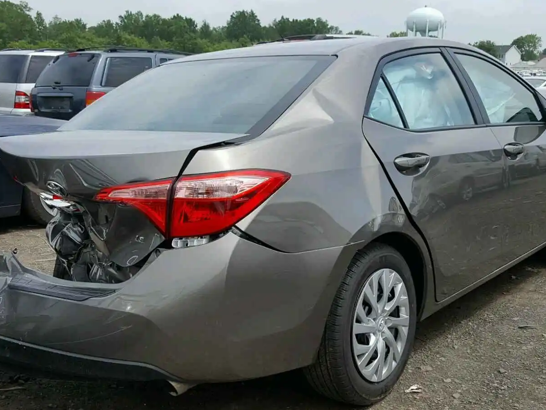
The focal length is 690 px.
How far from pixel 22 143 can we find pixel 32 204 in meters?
3.63

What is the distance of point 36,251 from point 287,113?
341cm

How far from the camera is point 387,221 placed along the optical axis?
290cm

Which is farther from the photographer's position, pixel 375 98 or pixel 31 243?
pixel 31 243

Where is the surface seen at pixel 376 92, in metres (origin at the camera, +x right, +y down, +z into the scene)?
(0.47, -0.51, 3.17)

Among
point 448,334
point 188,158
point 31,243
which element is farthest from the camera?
point 31,243

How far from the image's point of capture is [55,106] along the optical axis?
33.5ft

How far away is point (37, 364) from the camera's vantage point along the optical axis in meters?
2.53

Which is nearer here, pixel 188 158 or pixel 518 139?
pixel 188 158

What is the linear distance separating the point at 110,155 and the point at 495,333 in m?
2.49

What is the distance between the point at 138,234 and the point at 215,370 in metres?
0.56

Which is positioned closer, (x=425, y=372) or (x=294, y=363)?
(x=294, y=363)

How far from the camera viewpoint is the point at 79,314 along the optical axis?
2.45 meters

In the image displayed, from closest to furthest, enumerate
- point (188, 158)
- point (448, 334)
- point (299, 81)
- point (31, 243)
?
point (188, 158)
point (299, 81)
point (448, 334)
point (31, 243)

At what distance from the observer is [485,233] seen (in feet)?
12.1

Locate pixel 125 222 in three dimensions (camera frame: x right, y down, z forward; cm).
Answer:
(-53, 6, 248)

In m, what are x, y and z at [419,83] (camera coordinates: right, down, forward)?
(0.74, -0.61, 3.52)

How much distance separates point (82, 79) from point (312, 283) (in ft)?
28.3

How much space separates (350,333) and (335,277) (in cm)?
28

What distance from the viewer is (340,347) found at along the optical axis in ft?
9.01

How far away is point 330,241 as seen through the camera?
266 centimetres

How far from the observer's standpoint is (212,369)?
2.49m

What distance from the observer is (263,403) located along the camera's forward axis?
3.07 meters
